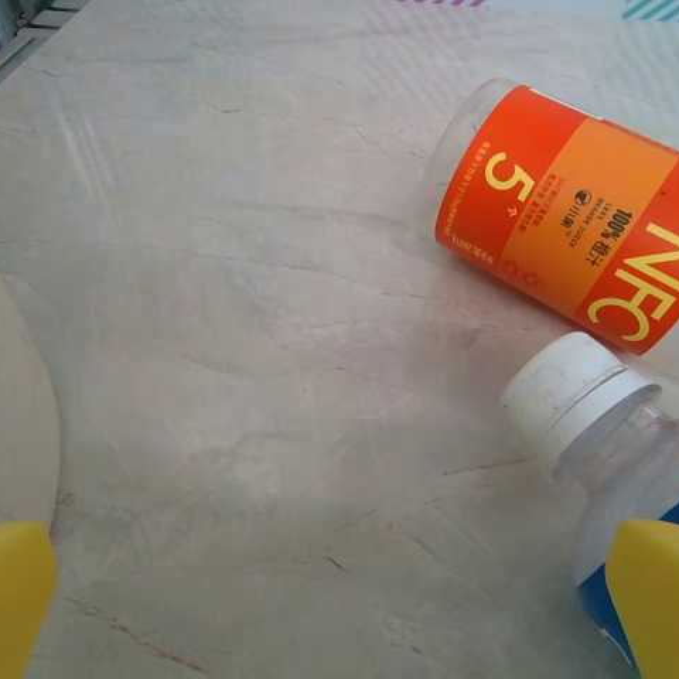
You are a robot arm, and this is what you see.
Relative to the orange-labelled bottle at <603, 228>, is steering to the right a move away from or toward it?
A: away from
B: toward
B
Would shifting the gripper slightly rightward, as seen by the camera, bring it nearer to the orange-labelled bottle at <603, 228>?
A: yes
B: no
A
